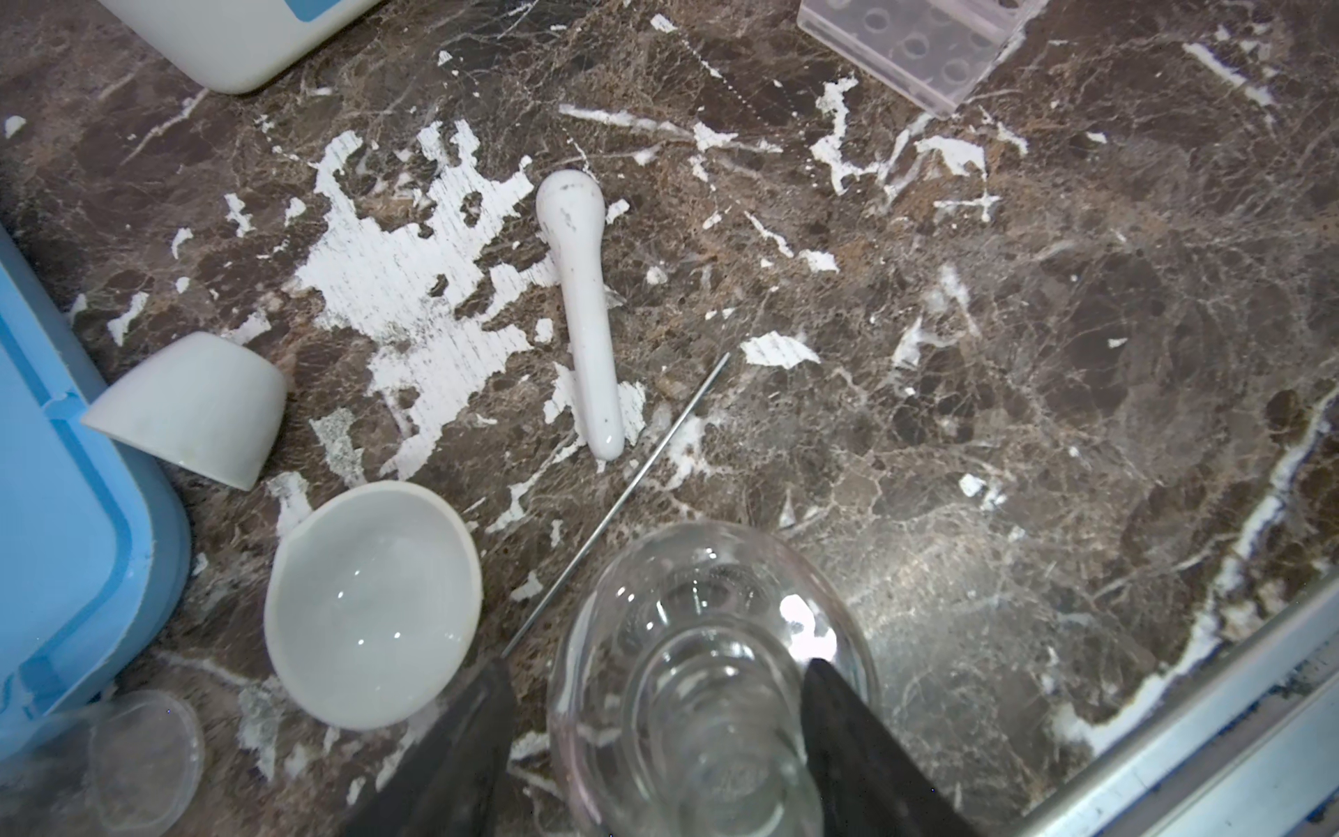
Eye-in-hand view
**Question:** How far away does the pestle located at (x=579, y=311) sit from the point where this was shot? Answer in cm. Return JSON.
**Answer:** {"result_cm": 16.3}

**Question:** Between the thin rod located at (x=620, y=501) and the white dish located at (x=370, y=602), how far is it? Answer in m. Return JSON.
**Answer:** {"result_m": 0.082}

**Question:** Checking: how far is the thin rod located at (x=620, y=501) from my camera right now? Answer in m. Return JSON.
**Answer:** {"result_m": 0.161}

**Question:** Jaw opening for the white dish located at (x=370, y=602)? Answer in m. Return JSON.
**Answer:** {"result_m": 0.066}

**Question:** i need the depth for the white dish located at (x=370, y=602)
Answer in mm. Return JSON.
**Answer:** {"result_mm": 146}

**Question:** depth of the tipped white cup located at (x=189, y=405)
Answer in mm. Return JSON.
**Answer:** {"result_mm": 139}

